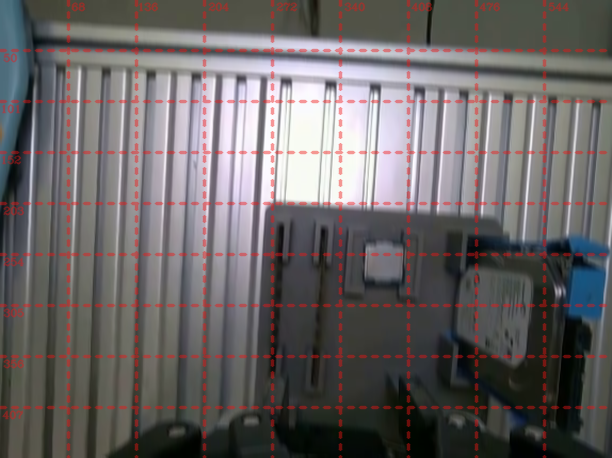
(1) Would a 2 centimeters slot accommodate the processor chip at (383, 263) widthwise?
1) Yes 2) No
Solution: 2
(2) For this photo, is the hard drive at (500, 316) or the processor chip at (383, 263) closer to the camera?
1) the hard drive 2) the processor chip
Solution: 1
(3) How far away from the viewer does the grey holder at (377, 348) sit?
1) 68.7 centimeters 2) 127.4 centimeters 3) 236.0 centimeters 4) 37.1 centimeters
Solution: 4
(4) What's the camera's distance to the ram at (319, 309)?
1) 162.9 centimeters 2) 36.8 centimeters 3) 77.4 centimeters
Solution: 2
